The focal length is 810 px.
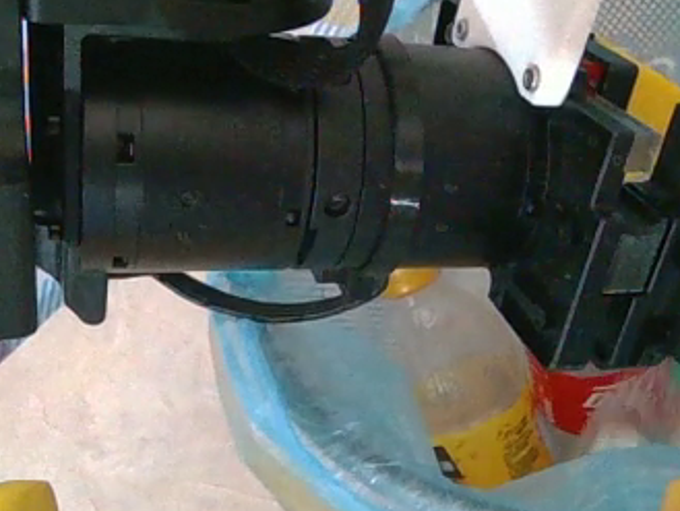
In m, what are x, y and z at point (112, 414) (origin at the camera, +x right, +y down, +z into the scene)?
(-0.172, 0.120, 0.622)

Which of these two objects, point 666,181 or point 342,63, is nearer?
point 342,63

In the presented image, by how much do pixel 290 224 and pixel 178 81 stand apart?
3.8cm

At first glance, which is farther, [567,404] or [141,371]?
[141,371]

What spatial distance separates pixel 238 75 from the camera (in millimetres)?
165

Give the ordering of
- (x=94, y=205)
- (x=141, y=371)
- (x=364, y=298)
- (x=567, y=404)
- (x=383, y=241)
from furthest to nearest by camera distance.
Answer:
(x=141, y=371) → (x=567, y=404) → (x=364, y=298) → (x=383, y=241) → (x=94, y=205)

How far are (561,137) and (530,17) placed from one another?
0.03 m

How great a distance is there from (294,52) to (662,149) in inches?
3.52

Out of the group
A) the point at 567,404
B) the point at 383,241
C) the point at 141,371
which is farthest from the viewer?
the point at 141,371

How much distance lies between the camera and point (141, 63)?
0.16m

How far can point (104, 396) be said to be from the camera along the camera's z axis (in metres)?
0.64

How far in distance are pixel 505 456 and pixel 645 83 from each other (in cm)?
20.7

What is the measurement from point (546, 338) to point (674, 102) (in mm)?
66

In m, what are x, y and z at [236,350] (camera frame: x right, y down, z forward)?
(-0.030, 0.027, 0.238)

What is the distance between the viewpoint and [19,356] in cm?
69.7

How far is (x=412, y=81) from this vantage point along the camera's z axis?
0.582 ft

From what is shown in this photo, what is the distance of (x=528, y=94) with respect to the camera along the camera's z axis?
0.600 feet

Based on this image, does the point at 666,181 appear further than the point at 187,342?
No

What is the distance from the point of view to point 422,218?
0.18 meters

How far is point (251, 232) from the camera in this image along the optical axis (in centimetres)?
17.2

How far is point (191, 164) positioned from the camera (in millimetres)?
161

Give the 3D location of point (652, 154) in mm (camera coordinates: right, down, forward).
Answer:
(68, -22, 175)

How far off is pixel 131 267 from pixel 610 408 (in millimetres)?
224
